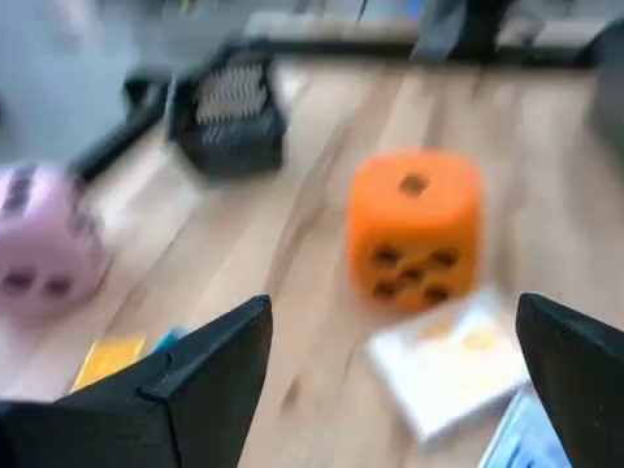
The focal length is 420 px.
**Wedging a spacer between the white-blue card pack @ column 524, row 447 and the orange dotted die @ column 414, row 226, should it be placed just right or left of the white-blue card pack in the image?**
left

**If this image were projected onto a thin translucent screen, which side of the white-blue card pack would the orange dotted die @ column 414, row 226 seem to be on, right or left, to someone standing behind the screen?**
right

**If a gradient fades the image to black at its bottom edge, which of the white-blue card pack or the orange dotted die @ column 414, row 226 would be dimmed more?**
the white-blue card pack

